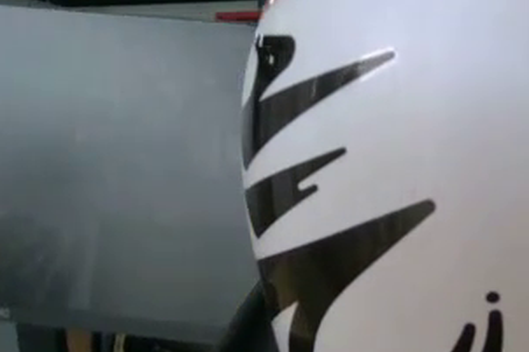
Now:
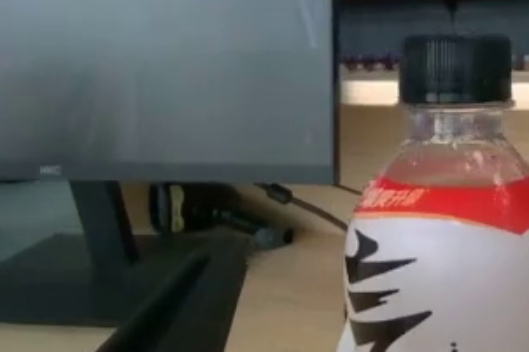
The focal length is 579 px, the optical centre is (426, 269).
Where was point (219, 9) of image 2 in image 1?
[187, 186]
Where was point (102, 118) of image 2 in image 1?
[62, 268]
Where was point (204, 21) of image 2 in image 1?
[171, 195]
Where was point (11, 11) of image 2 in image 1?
out of view
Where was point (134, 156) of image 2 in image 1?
[85, 305]
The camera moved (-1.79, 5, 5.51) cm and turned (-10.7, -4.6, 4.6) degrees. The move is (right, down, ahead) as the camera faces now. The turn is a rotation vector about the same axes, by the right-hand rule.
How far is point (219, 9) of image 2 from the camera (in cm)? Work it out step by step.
Same point in image 1: (187, 186)
Lens distortion: small
Corrected for the turn = (187, 186) rotated by (10.7, 4.6, -4.6) degrees = (221, 94)
Shift in y = 94 − 9 = 85 px
Pixels from centre = 94 − 269 = -175 px
Depth = (focal length × move down − pixels from centre × move ahead) / shift = (579 × 5 − (-175) × 5.51) / 85 = (2895 − (-964.25)) / 85 = 3859.25 / 85 = 45.4 cm
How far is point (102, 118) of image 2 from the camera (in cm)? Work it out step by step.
Same point in image 1: (62, 268)
Lens distortion: small
Corrected for the turn = (62, 268) rotated by (10.7, 4.6, -4.6) degrees = (117, 188)
Shift in y = 188 − 118 = 70 px
Pixels from centre = 188 − 269 = -81 px
Depth = (focal length × move down − pixels from centre × move ahead) / shift = (579 × 5 − (-81) × 5.51) / 70 = (2895 − (-446.31)) / 70 = 3341.31 / 70 = 47.7 cm
